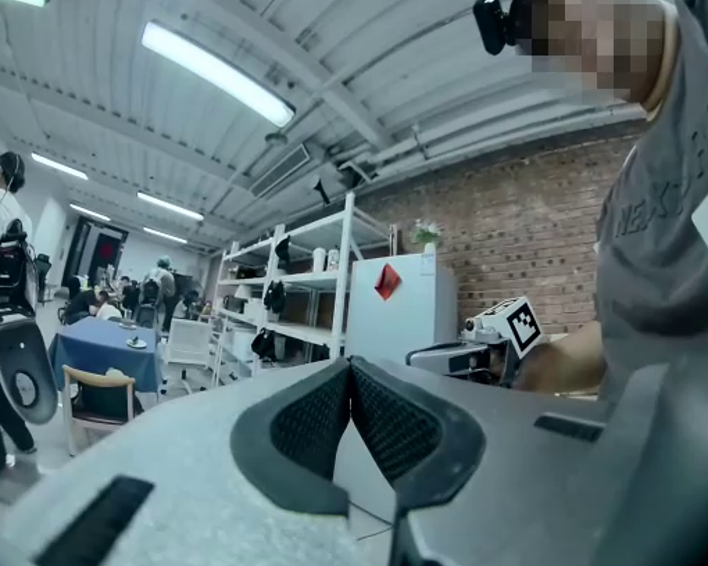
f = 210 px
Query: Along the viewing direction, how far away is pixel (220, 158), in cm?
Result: Estimated at 212.8 cm.
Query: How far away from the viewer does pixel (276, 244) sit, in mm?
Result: 1734 mm or so.
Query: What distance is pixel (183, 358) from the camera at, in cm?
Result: Roughly 186.4 cm.
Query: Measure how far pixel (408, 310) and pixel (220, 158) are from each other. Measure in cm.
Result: They're about 287.8 cm apart.
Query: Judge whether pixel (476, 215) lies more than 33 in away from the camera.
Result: yes
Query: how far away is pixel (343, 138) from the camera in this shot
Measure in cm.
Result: Its depth is about 183.7 cm.
